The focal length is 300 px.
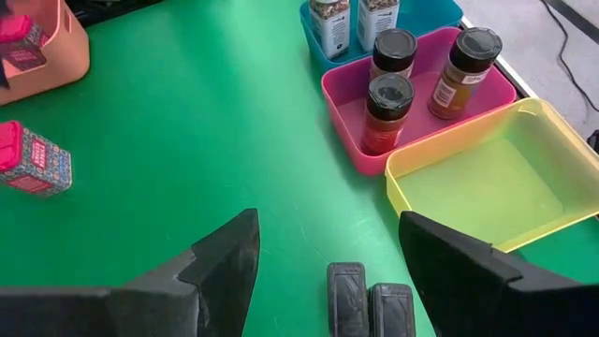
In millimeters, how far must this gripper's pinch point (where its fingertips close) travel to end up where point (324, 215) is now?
253

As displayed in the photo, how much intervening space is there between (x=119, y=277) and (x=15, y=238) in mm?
166

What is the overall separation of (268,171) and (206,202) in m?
0.087

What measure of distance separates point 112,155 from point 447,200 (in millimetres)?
448

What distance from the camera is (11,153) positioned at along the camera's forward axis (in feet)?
1.129

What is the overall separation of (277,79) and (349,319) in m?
0.343

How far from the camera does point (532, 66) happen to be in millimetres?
1469

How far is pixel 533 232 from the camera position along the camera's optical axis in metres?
0.302

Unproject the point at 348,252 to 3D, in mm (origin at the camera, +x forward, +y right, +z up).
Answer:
(339, 50, -91)

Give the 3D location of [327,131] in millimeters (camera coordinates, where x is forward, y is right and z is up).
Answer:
(408, 31, 53)

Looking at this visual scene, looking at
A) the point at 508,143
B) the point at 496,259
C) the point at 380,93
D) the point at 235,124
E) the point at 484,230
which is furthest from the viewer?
the point at 235,124

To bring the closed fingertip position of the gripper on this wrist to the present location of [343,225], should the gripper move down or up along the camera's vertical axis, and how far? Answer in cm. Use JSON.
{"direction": "down", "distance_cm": 4.4}

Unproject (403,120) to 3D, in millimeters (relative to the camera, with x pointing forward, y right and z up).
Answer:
(311, 103, 52)

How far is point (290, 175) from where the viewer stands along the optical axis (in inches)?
15.20

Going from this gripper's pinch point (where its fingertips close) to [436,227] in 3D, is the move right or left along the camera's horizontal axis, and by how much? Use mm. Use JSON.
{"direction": "right", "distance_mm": 28}

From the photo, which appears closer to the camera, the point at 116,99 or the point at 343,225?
the point at 343,225

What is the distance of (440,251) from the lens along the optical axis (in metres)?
0.081

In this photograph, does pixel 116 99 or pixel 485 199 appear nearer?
pixel 485 199

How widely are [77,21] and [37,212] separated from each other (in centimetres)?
32.2

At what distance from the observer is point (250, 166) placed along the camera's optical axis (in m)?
0.398

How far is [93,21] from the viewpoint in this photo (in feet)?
1.801

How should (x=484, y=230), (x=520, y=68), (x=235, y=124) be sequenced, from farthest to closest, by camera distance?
(x=520, y=68) > (x=235, y=124) > (x=484, y=230)

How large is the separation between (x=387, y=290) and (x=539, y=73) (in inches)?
67.26

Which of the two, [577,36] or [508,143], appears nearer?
[508,143]

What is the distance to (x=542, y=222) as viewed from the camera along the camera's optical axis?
0.326 m

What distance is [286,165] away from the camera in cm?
39.3

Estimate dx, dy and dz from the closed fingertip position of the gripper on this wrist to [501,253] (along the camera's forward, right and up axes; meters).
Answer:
(-0.037, 0.037, -0.001)
